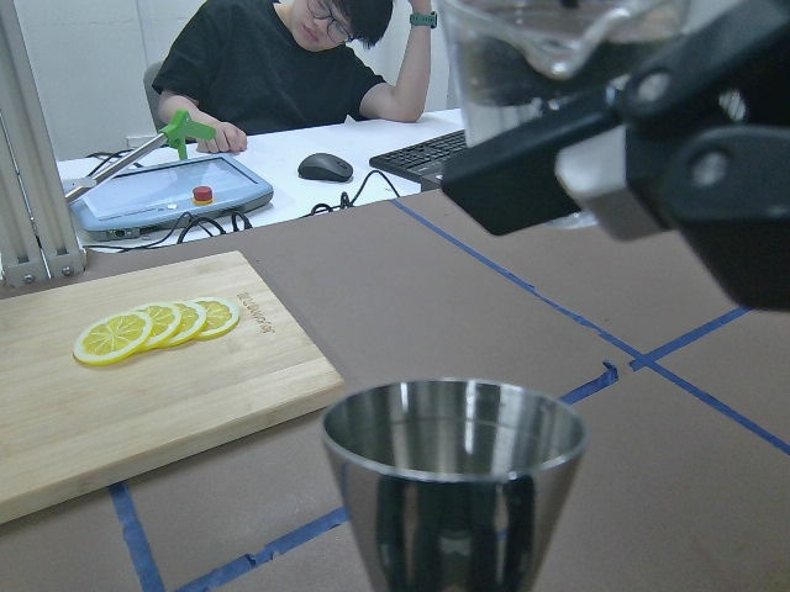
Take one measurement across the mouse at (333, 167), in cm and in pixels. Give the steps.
Actual size: about 10.1 cm
Edge pixels: (299, 165), (352, 169)
Size in the image = sqrt((352 - 299)^2 + (169 - 165)^2) = 53 px
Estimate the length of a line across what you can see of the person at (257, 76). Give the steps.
Actual size: about 66.5 cm
Edge pixels: (154, 76), (428, 76)
Size in the image = 428 - 154 = 274 px
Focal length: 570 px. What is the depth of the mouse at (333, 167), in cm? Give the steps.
Distance from the camera = focal length * actual size / size in the image = 570 * 10.1 / 53 = 108.6 cm
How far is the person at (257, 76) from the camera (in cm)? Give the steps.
Distance from the camera = focal length * actual size / size in the image = 570 * 66.5 / 274 = 138.3 cm
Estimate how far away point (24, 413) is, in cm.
37.4
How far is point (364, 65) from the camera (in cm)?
153.5
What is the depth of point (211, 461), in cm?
36.9
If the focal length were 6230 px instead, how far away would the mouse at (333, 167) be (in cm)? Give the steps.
Distance from the camera = focal length * actual size / size in the image = 6230 * 10.1 / 53 = 1187.2 cm
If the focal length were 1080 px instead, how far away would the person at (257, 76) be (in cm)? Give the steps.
Distance from the camera = focal length * actual size / size in the image = 1080 * 66.5 / 274 = 262.1 cm
